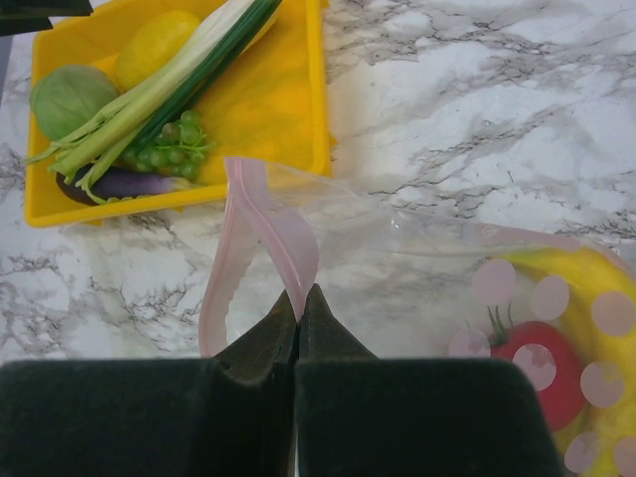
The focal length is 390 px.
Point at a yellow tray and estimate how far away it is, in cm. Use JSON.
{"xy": [263, 111], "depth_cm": 41.8}
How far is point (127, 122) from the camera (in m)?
0.398
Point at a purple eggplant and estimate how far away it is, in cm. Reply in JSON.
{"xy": [120, 183], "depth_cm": 42.2}
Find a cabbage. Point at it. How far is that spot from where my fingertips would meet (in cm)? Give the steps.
Where the fingertips would meet: at (304, 292), depth ≈ 14.9 cm
Cabbage: at (70, 94), depth ≈ 41.2 cm
Forward = object depth - fingertip depth = 41.2 - 14.9 = 26.3 cm
Right of the fingertips ≈ -26.2 cm
Down from the fingertips ≈ -17.5 cm
Straight-line distance = √(forward² + right² + down²) = √(26.3² + (-26.2)² + (-17.5)²) = 41.0 cm
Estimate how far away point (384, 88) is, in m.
0.376
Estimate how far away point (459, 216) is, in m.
0.339
